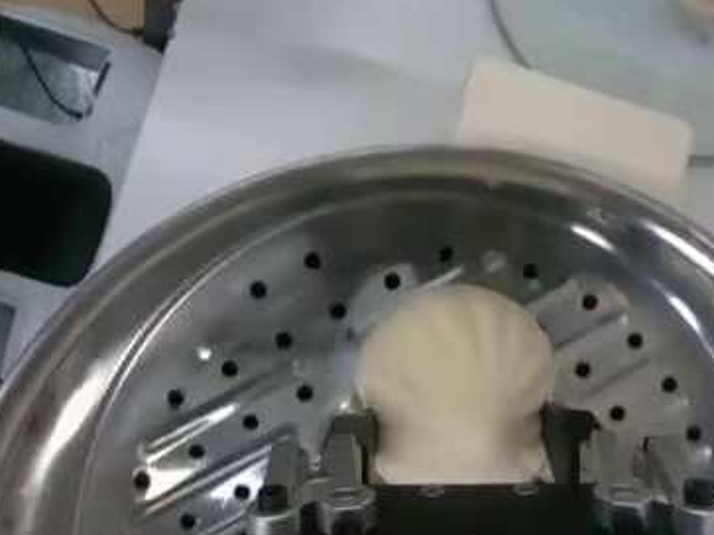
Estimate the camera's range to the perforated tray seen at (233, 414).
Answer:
I'd estimate 26.5 centimetres.
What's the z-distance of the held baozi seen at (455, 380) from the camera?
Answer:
Its depth is about 21.7 centimetres.
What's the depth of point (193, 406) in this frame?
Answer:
That's 26.4 centimetres.
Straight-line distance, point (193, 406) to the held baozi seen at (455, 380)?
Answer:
Roughly 10.9 centimetres in a straight line.
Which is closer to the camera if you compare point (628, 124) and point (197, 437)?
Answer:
Point (628, 124), I think.
